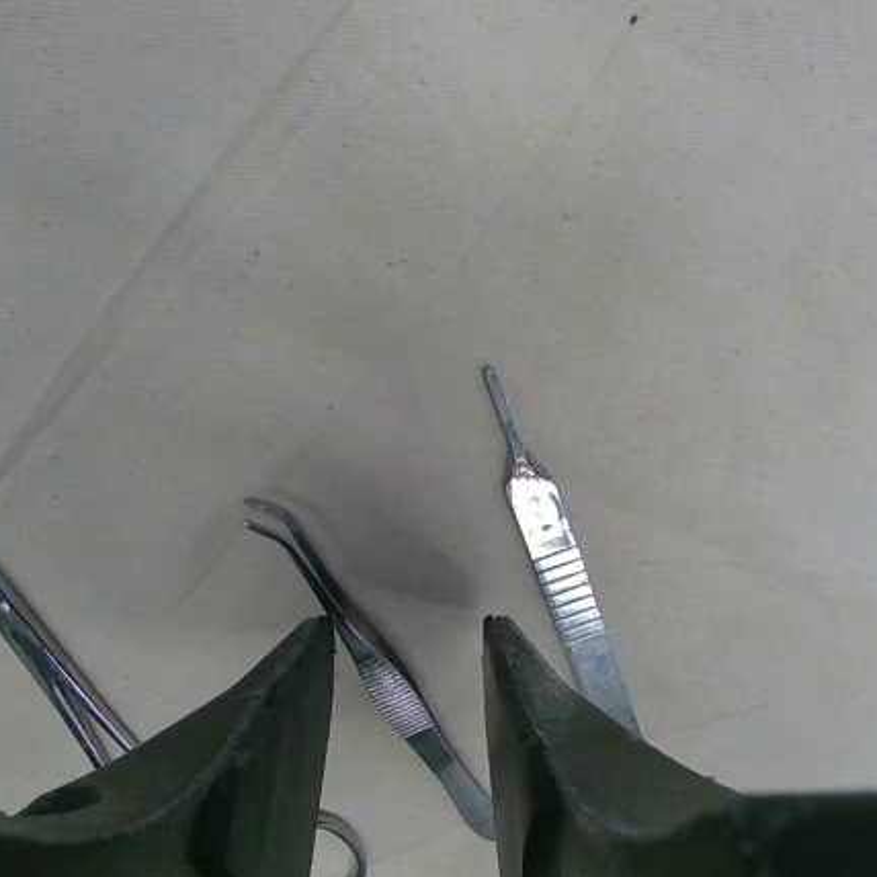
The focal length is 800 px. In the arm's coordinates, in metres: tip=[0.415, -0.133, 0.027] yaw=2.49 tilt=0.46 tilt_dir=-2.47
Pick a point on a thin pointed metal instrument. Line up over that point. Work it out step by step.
Thin pointed metal instrument: pixel (529, 486)
Where the gripper would land: (405, 603)
Error right in the image ≈ 0.023 m
Error up in the image ≈ 0.024 m
Image right, in the arm's axes = (cos(yaw), sin(yaw)) = (cos(2.49), sin(2.49)) = (-0.795, 0.606)
Image up, in the arm's axes = (-sin(yaw), cos(yaw)) = (-0.606, -0.795)
Move = error right × image right + error up × image up = 0.023 × (-0.795, 0.606) + 0.024 × (-0.606, -0.795) = (-0.033, -0.005) m
New position = tip + move = (0.415, -0.133) + (-0.033, -0.005) = (0.382, -0.138) m
Length of the move = √((-0.033)² + (-0.005)²) = 0.033 m
Lined up before moving (within 0.02 m)? 0.033 ≥ 0.02, so no
